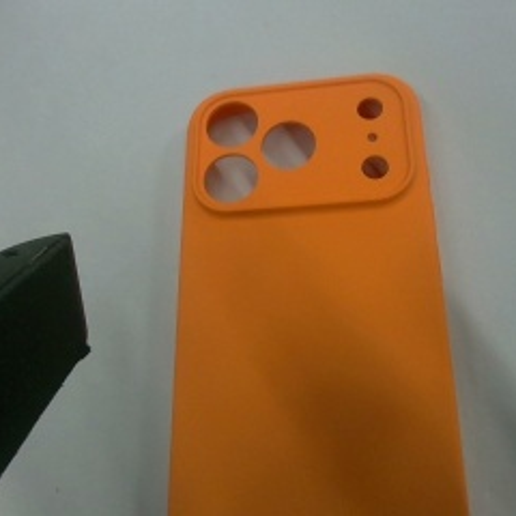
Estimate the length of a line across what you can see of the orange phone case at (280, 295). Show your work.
True span ≈ 7.3 cm
Edges: (179, 295), (441, 295)
Apparent span = 441 - 179 = 262 px
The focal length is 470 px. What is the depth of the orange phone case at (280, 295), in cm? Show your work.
Distance = focal length · true span / apparent span = 470 · 7.3 / 262 = 13.1 cm
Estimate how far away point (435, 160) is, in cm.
14.9
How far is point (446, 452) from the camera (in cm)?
11.3
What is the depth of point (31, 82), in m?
0.186
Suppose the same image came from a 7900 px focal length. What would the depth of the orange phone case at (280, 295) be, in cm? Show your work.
Distance = focal length · true span / apparent span = 7900 · 7.3 / 262 = 220.1 cm
